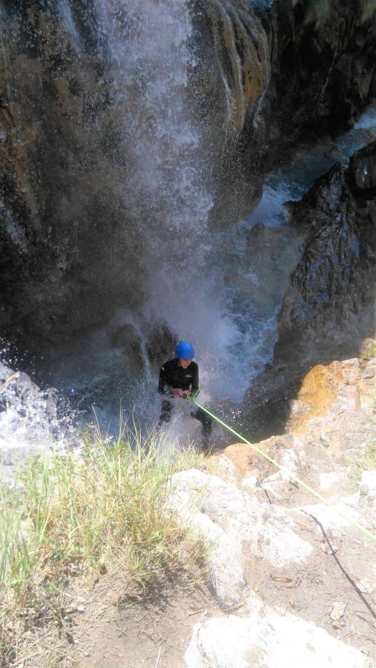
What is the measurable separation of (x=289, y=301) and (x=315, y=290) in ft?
1.38

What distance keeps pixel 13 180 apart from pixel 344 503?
413cm

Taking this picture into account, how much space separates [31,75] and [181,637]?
4535 millimetres

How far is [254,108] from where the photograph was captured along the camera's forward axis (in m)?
6.54

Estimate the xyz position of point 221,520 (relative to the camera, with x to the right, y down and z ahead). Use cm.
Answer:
(19, 105, 251)

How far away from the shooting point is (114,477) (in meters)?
2.14

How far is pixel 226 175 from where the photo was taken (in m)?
6.83

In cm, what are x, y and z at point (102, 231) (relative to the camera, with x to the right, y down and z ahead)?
(-110, -131, 571)

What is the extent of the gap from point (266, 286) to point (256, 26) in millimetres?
3511

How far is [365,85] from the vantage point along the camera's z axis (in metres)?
9.45

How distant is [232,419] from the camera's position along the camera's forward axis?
507 cm

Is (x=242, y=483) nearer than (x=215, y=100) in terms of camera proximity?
Yes

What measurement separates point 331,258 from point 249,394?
102 inches

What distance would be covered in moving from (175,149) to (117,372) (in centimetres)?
304

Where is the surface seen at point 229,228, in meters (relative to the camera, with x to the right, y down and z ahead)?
(0.68, -1.73, 7.33)

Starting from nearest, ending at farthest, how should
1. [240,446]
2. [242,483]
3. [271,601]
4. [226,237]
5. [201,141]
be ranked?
1. [271,601]
2. [242,483]
3. [240,446]
4. [201,141]
5. [226,237]

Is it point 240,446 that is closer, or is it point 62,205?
point 240,446

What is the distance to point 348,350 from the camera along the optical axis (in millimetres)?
5496

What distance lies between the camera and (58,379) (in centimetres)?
496

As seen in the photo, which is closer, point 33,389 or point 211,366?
point 33,389

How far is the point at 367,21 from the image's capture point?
8.06 meters

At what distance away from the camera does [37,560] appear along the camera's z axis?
178 cm

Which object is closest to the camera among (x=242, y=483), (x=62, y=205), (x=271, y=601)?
(x=271, y=601)
